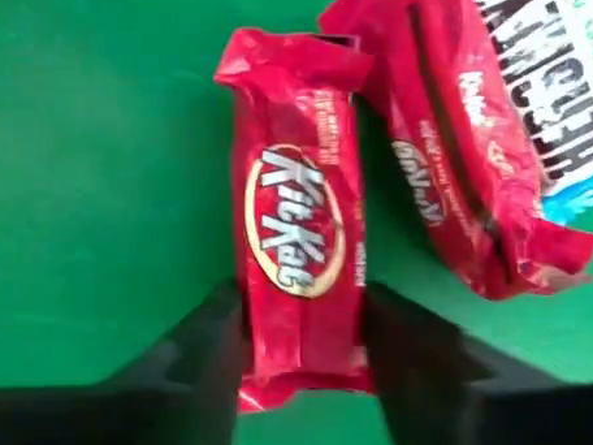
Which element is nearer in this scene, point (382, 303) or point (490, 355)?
point (490, 355)

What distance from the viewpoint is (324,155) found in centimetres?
9.3

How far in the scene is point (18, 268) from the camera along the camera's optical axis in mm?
107

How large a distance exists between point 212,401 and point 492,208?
6.7 centimetres

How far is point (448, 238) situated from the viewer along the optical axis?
0.10 metres

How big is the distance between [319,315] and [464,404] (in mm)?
40

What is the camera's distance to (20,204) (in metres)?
0.10

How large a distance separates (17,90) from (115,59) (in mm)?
26

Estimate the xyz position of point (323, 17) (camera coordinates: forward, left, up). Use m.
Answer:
(0.100, -0.006, 0.048)

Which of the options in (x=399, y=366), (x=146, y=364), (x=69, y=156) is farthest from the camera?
(x=69, y=156)

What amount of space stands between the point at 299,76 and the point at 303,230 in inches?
1.34

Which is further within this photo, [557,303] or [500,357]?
[557,303]

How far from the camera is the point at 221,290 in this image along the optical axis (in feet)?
0.33

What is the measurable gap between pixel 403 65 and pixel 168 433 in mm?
81

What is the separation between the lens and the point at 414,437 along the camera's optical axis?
0.257 feet

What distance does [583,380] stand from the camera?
12.3cm

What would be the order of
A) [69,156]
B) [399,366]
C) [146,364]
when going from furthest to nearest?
[69,156], [399,366], [146,364]

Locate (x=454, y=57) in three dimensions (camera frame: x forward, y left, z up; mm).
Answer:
(87, -32, 33)

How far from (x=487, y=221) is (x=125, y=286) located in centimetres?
9.0

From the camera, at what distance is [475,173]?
89mm

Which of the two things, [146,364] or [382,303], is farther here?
[382,303]

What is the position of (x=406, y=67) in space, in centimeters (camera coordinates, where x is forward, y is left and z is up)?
(9.1, -2.3, 3.3)

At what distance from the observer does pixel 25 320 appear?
4.31 inches
